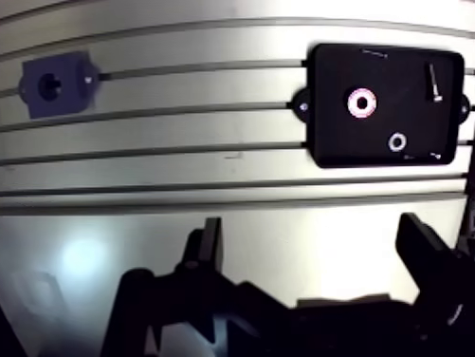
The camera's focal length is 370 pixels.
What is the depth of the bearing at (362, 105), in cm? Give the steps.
True size ≈ 3.5 cm
Edge pixels: (362, 88), (362, 118)
Size in the image = 118 - 88 = 30 px
Distance = focal length * true size / size in the image = 370 * 3.5 / 30 = 43.2 cm
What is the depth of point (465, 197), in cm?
46.6
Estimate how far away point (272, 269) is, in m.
0.506
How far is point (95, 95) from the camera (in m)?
0.415
